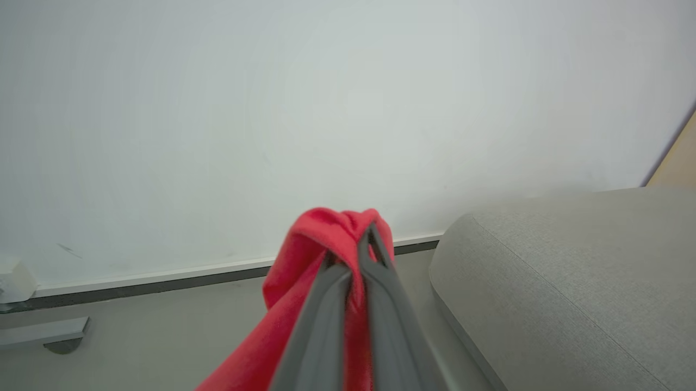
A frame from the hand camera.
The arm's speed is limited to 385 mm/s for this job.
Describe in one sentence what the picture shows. A grey gripper holds a piece of red cloth in front of a plain pale wall, with a grey upholstered piece of furniture on the right.
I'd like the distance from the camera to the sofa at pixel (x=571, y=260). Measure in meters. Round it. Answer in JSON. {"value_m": 0.47}
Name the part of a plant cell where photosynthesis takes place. The chloroplast
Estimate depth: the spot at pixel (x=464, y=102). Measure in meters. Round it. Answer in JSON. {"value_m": 0.73}
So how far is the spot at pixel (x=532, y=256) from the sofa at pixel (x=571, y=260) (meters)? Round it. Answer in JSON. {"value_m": 0.06}
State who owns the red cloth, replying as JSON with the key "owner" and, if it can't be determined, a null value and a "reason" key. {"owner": null, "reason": "The photo does not show who owns the cloth."}
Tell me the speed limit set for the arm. The arm's speed limit is 385 mm/s.
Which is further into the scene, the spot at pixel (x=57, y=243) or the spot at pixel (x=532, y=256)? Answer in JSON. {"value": "spot at pixel (x=57, y=243)"}
